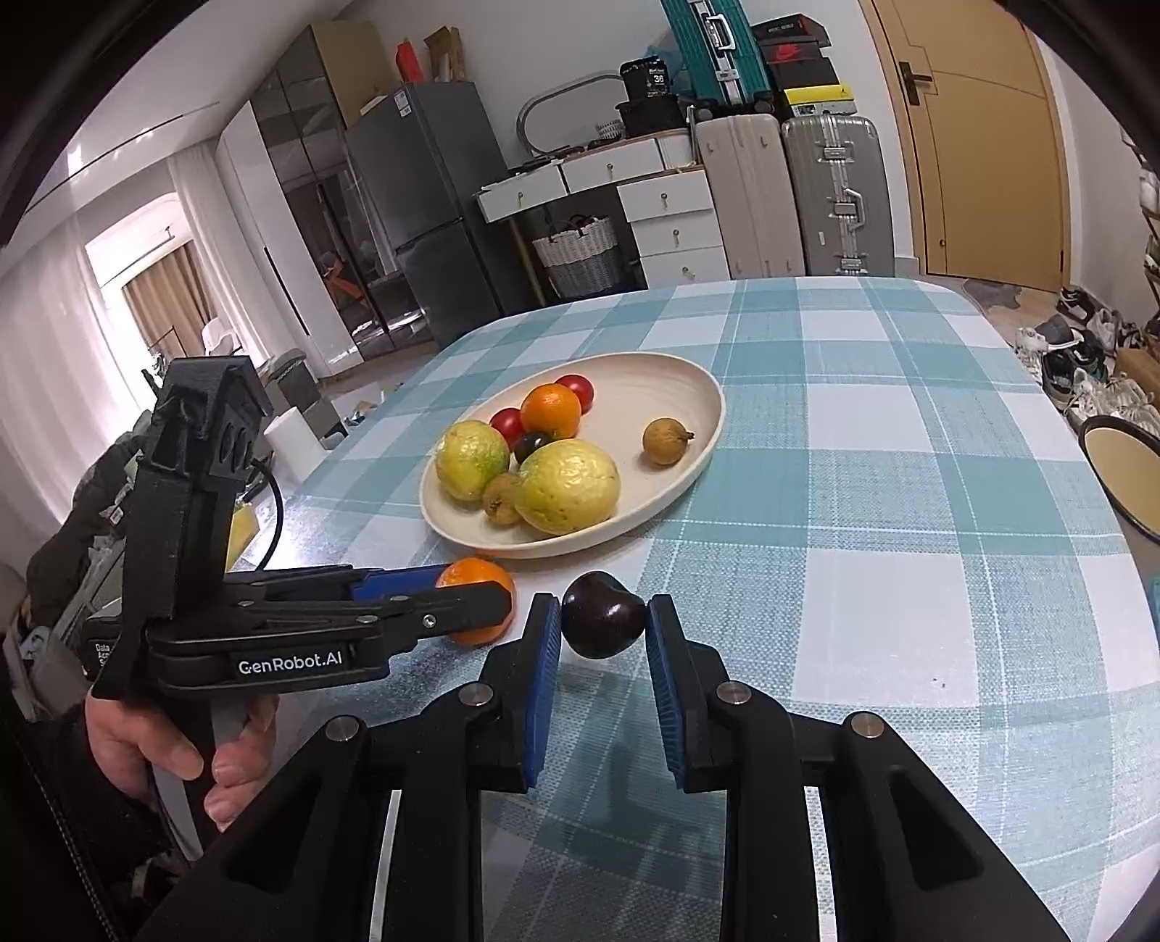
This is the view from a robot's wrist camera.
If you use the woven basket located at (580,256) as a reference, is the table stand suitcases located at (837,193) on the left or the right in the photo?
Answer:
Right.
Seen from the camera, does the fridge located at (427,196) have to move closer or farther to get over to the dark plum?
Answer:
Closer.
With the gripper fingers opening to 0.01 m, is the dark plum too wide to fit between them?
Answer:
Yes.
